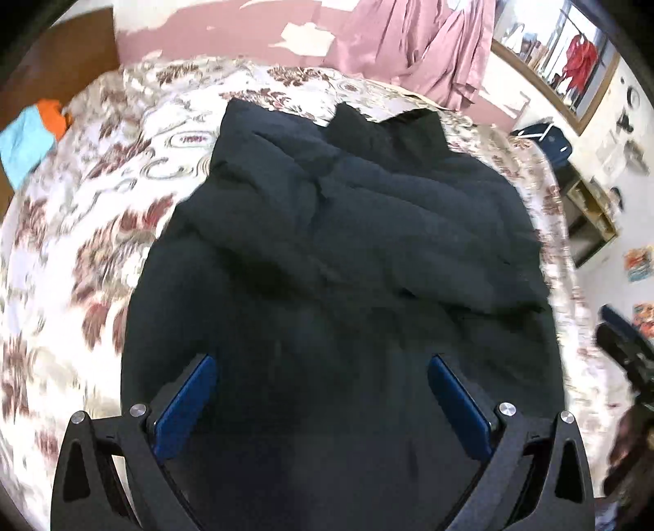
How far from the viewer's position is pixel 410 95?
2.559ft

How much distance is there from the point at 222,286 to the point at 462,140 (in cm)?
89.2

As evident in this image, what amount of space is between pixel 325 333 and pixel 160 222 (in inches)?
7.20

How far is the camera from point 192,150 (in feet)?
0.873

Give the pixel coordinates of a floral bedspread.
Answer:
(102, 204)

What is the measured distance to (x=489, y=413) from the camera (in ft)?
0.209

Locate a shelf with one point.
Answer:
(593,217)

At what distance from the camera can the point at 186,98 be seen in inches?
13.83

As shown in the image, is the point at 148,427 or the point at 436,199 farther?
the point at 436,199

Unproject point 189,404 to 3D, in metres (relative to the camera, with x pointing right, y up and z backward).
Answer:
(-0.053, -0.047, -0.080)

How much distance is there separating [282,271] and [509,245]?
0.982 ft

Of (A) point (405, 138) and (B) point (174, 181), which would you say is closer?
(B) point (174, 181)

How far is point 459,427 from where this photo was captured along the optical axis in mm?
76

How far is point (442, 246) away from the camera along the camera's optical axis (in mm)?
233

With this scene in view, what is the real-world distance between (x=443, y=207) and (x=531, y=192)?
91.6 centimetres

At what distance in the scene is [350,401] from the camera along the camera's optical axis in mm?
166

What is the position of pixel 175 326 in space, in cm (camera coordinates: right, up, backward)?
(-9.9, -2.8, -14.6)

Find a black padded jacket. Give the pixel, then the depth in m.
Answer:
[348, 245], 0.218 m

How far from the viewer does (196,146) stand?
0.891 feet

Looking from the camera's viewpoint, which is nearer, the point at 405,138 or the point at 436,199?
the point at 436,199
